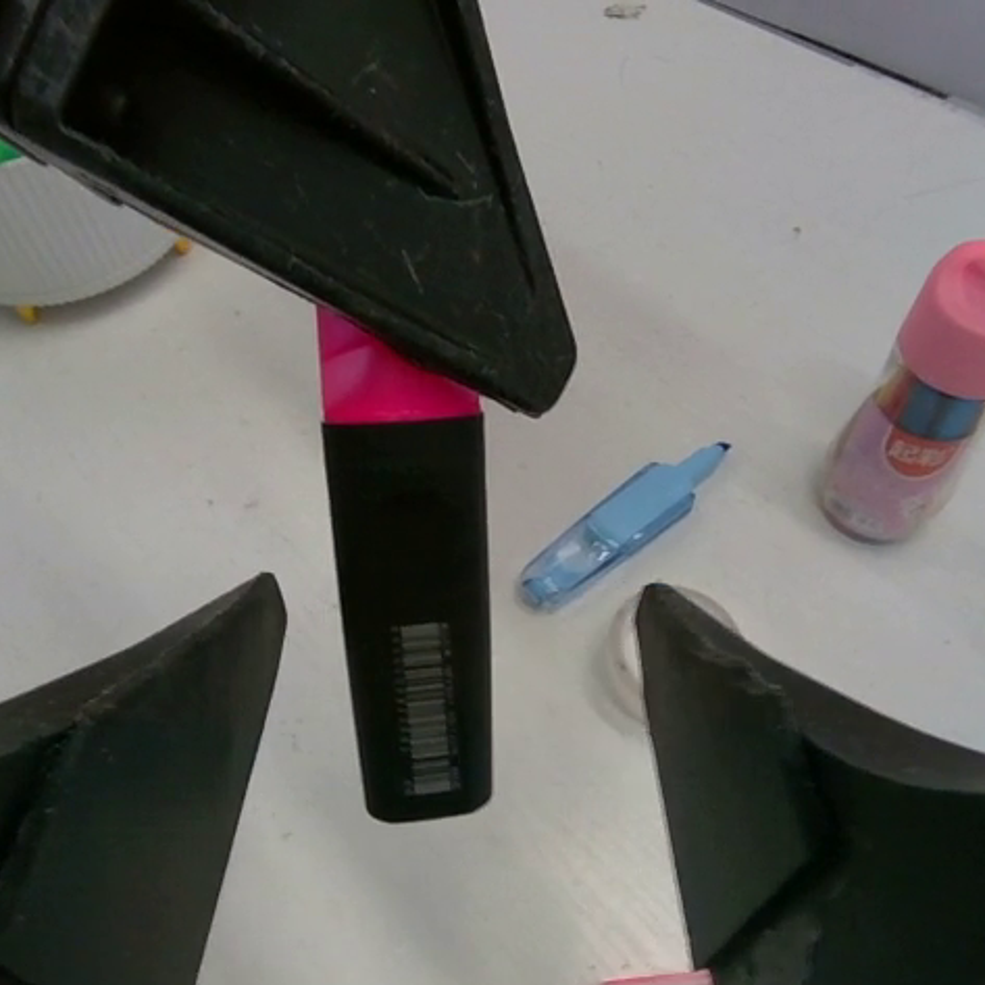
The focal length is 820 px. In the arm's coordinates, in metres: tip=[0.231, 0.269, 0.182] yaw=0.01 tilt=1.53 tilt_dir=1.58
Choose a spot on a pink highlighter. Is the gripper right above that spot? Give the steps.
Pink highlighter: at (405, 459)
Spot straight below the gripper: (457, 602)
Offset right in the picture ≈ -0.006 m
Offset up in the picture ≈ 0.007 m
Picture right, in the arm's axes = (cos(yaw), sin(yaw)) = (cos(0.01), sin(0.01)) = (1.000, 0.010)
Picture up, in the arm's axes = (-sin(yaw), cos(yaw)) = (-0.010, 1.000)
Move = offset right × picture right + offset up × picture up = -0.006 × (1.000, 0.010) + 0.007 × (-0.010, 1.000) = (-0.006, 0.007) m
Goal = tip + move = (0.231, 0.269) + (-0.006, 0.007) = (0.225, 0.276) m
Length of the move = √((-0.006)² + 0.007²) = 0.009 m
Lined up (within 0.02 m)? 0.009 < 0.02, so yes
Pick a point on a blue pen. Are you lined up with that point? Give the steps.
Blue pen: at (654, 498)
Spot straight below the gripper: (457, 602)
Offset right in the picture ≈ 0.068 m
Offset up in the picture ≈ 0.132 m
Picture right, in the arm's axes = (cos(yaw), sin(yaw)) = (cos(0.01), sin(0.01)) = (1.000, 0.010)
Picture up, in the arm's axes = (-sin(yaw), cos(yaw)) = (-0.010, 1.000)
Move = offset right × picture right + offset up × picture up = 0.068 × (1.000, 0.010) + 0.132 × (-0.010, 1.000) = (0.067, 0.133) m
Goal = tip + move = (0.231, 0.269) + (0.067, 0.133) = (0.298, 0.402) m
Length of the move = √(0.067² + 0.133²) = 0.149 m
Lined up (within 0.02 m)? 0.149 ≥ 0.02, so no
